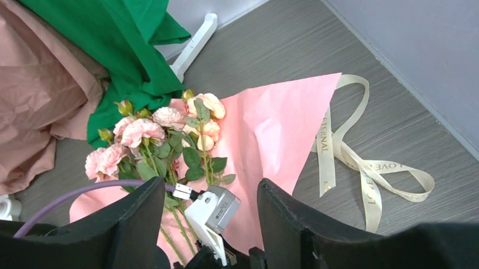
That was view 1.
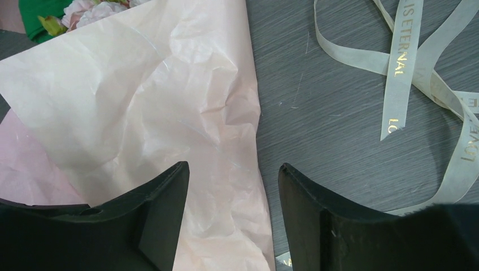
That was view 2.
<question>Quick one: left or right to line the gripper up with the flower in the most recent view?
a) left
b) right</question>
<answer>a) left</answer>
